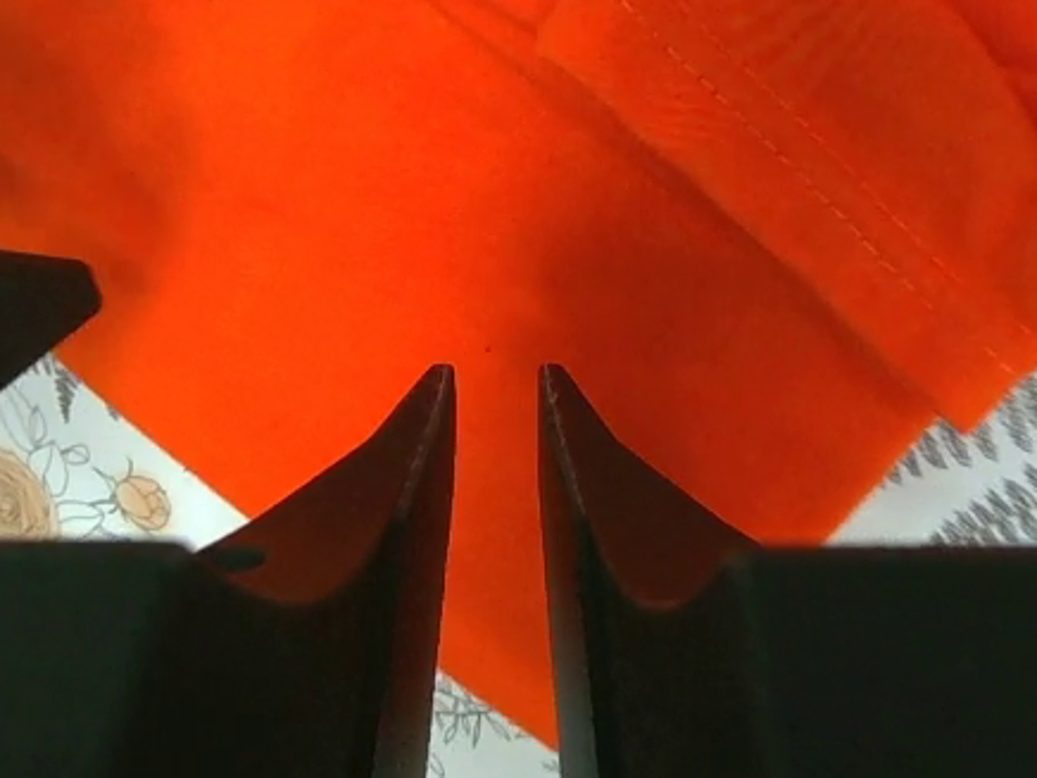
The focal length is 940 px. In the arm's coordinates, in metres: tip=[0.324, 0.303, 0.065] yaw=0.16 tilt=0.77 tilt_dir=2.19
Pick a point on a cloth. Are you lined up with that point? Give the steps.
Cloth: at (574, 36)
Going straight down, the gripper lands at: (564, 337)
Gap right in the image: about 0.009 m
Gap up in the image: about 0.054 m
Image right, in the arm's axes = (cos(yaw), sin(yaw)) = (cos(0.16), sin(0.16)) = (0.987, 0.159)
Image up, in the arm's axes = (-sin(yaw), cos(yaw)) = (-0.159, 0.987)
Move = gap right * image right + gap up * image up = 0.009 * (0.987, 0.159) + 0.054 * (-0.159, 0.987) = (0.000, 0.055) m
Target = tip + move = (0.324, 0.303) + (0.000, 0.055) = (0.324, 0.358) m
Length of the move = sqrt(0.000^2 + 0.055^2) = 0.055 m
Lined up (within 0.02 m)? 0.055 >= 0.02, so no
